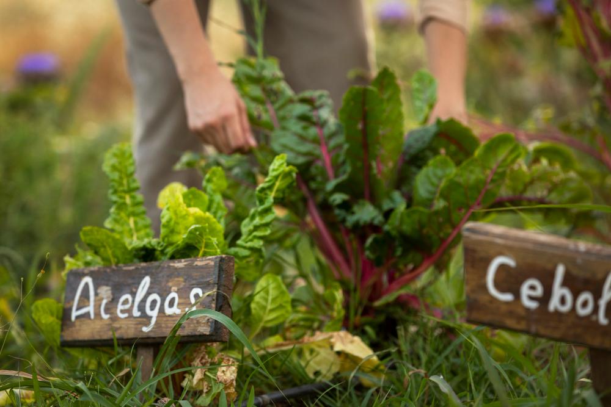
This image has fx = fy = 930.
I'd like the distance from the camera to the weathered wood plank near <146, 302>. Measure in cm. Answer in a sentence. The weathered wood plank near <146, 302> has a depth from the camera of 128.1 cm.
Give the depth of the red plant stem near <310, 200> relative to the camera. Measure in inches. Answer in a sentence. From the lens, the red plant stem near <310, 200> is about 60.5 in away.
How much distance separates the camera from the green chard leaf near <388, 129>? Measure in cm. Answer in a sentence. Seen from the camera, the green chard leaf near <388, 129> lies at a depth of 145.7 cm.
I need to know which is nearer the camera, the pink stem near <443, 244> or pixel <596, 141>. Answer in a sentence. Looking at the pink stem near <443, 244> and pixel <596, 141>, what sits nearer the lens is the pink stem near <443, 244>.
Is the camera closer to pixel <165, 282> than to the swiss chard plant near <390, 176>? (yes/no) yes
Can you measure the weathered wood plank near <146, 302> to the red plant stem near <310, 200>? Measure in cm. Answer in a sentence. Taking depth into account, the weathered wood plank near <146, 302> and the red plant stem near <310, 200> are 37.0 cm apart.
